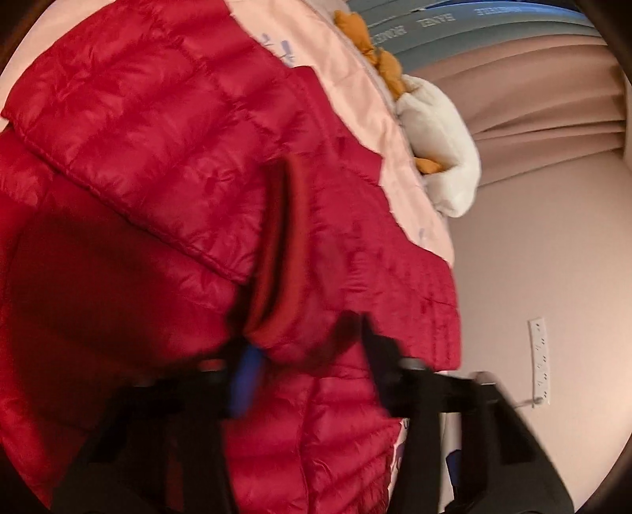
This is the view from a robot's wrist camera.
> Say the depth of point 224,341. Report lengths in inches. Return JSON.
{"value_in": 3.7}
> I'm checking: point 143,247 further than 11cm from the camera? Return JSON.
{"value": false}
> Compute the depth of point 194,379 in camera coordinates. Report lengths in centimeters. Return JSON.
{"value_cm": 6.5}
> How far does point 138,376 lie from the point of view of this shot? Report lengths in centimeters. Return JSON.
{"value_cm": 6.3}
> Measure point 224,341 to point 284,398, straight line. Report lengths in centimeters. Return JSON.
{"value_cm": 4.8}
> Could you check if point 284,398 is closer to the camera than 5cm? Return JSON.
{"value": false}
